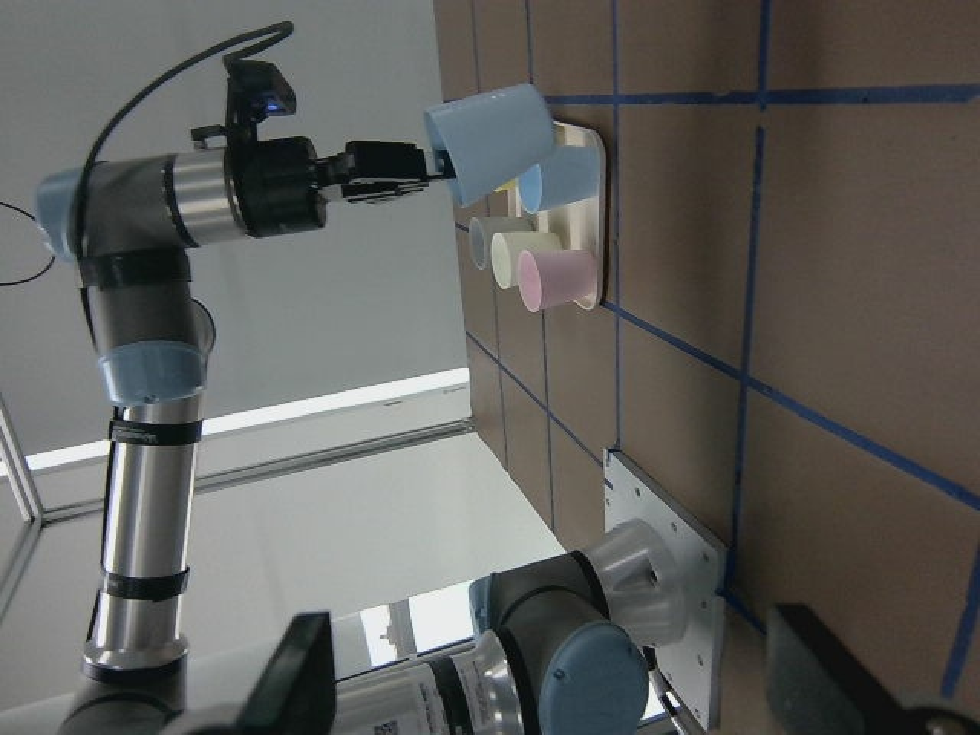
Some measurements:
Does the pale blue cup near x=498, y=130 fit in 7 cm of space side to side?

No

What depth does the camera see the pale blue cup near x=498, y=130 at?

Approx. 53.0 cm

